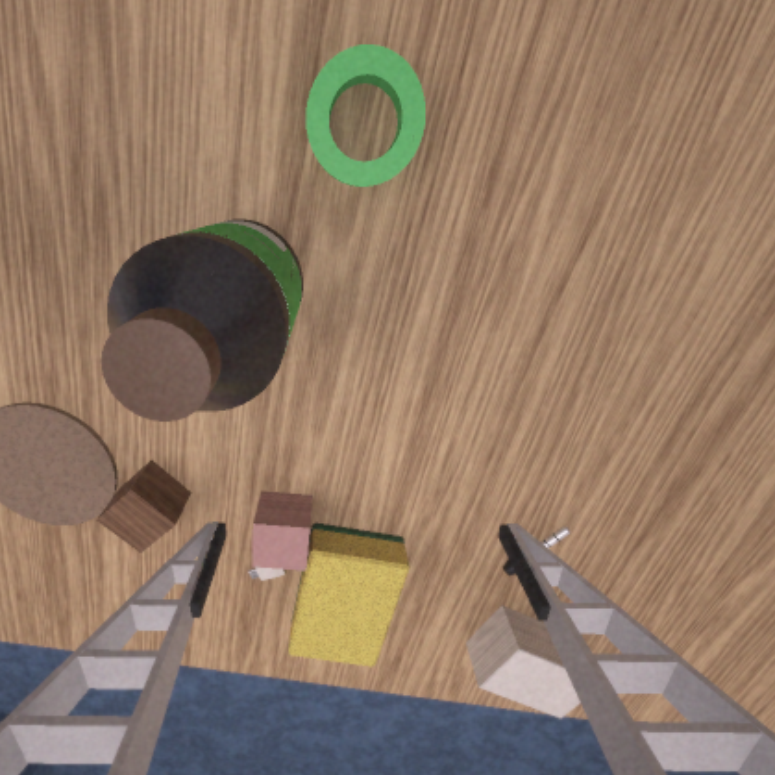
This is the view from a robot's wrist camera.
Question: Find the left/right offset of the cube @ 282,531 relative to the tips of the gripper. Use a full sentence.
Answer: The lateral shift required before the jaws line up with the cube @ 282,531 is 0.041 m to the left.

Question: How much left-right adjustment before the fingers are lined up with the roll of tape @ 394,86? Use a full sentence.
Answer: For the fingers to line up with the roll of tape @ 394,86, the hand should shift 0.015 m to the right.

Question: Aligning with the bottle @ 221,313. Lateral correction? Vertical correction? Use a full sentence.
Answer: To aim the arm at the bottle @ 221,313, jog it 0.045 m to the left and 0.071 m up.

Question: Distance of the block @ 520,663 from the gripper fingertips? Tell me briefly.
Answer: Distance from the fingertips to the block @ 520,663: 0.246 m.

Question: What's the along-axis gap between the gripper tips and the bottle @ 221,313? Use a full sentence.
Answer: The axial distance from the jaws to the bottle @ 221,313 is 0.014 m.

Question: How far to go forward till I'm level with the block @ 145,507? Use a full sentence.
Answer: Projected onto the approach axis, the distance from the fingertips to the block @ 145,507 comes to 0.099 m.

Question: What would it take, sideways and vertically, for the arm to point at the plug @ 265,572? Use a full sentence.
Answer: Lining the jaws up with the plug @ 265,572 requires a translation of 0.058 m to the left and 0.141 m down.

